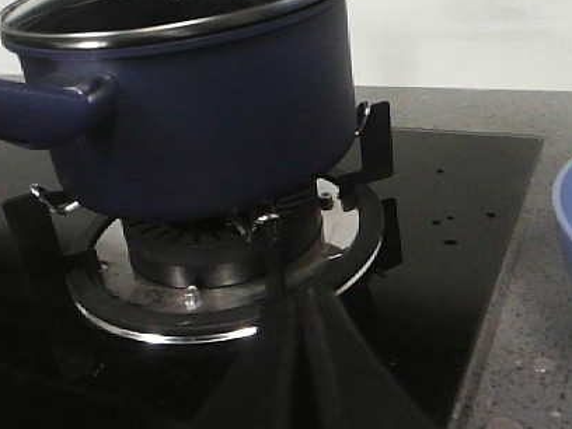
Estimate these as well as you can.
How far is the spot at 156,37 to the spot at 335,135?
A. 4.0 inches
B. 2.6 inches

A. 4.0 inches

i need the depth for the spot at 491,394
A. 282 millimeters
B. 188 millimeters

A. 282 millimeters

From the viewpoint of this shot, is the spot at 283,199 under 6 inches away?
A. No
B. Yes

A. No

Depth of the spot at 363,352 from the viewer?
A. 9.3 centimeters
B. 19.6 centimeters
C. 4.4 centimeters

A. 9.3 centimeters

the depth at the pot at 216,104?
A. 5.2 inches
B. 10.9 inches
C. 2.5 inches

B. 10.9 inches

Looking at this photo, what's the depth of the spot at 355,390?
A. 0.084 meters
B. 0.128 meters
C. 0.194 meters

A. 0.084 meters

